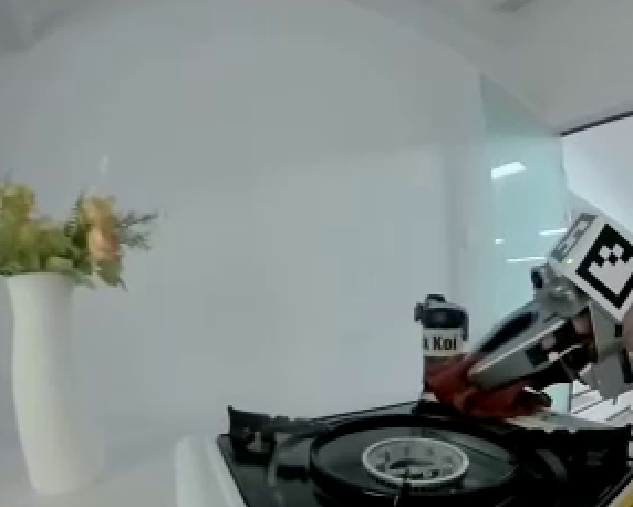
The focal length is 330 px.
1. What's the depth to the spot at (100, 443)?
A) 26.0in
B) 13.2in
B)
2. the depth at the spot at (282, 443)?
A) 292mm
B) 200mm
B)
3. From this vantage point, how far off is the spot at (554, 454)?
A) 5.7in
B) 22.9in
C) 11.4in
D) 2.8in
A)
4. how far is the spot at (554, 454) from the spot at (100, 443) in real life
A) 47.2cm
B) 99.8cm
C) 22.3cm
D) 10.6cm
A)
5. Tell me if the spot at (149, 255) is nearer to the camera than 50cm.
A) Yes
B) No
B)
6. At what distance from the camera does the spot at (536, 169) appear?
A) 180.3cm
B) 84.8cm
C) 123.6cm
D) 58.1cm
A)
